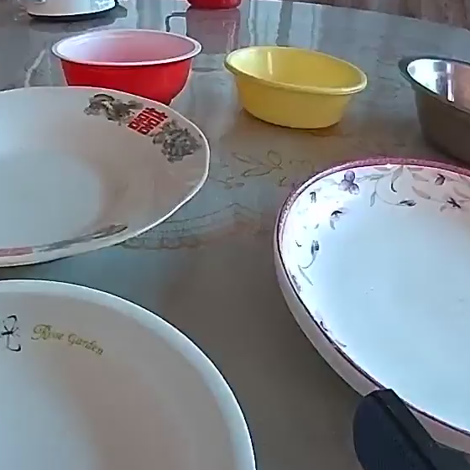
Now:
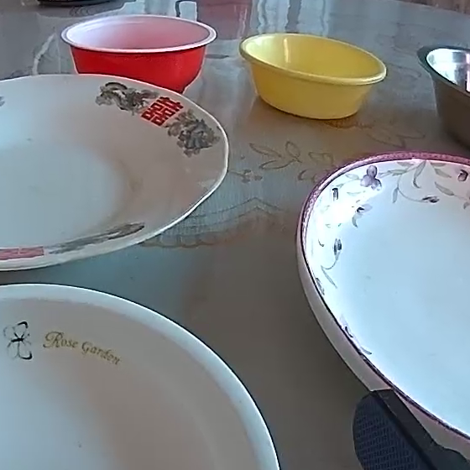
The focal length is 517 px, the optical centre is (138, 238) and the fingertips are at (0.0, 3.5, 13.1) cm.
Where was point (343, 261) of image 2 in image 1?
[320, 261]
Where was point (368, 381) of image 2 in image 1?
[343, 372]
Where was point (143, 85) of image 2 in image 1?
[130, 96]
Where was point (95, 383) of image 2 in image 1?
[79, 374]
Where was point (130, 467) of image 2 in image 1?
[112, 451]
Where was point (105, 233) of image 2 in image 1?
[90, 234]
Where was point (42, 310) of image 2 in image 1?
[31, 305]
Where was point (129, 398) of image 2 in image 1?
[112, 386]
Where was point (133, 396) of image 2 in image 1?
[116, 384]
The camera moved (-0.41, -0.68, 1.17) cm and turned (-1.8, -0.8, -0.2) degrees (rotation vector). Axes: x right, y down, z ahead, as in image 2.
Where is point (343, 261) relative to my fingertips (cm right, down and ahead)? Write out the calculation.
Same point in image 1: (320, 261)
Lens distortion: large, but it has little effect on this depth
With the camera's turn undone = (320, 261) rotated by (1.8, 0.8, 0.2) degrees = (328, 245)
Shift in y = 245 - 261 = -16 px
Pixels from centre = 245 - 238 = 7 px
Depth = (focal length * move down - pixels from centre * move ahead) / shift = (517 * (-0.68) - 7 * 1.17) / (-16) = (-351.56 - 8.19) / (-16) = -359.75 / (-16) = 22.5 cm
Right of the camera: about 9.5 cm
Down from the camera: about 1.1 cm
From the fingertips = (right, down, depth) - fingertips = (9.5, 1.1, 22.5) - (0.0, 3.5, 13.1) = (9.5, -2.4, 9.4) cm
If I closed now, would that point be between the fingertips? no
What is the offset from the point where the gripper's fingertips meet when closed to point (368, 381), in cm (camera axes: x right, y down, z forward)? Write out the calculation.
Same point in image 1: (343, 372)
Lens distortion: too large to triangulate
Estimated depth: about 15.4 cm
Right of the camera: about 7.6 cm
Down from the camera: about 4.7 cm
From the fingertips = (right, down, depth) - fingertips = (7.6, 4.7, 15.4) - (0.0, 3.5, 13.1) = (7.6, 1.2, 2.3) cm
If I closed now, would that point be between the fingertips? no
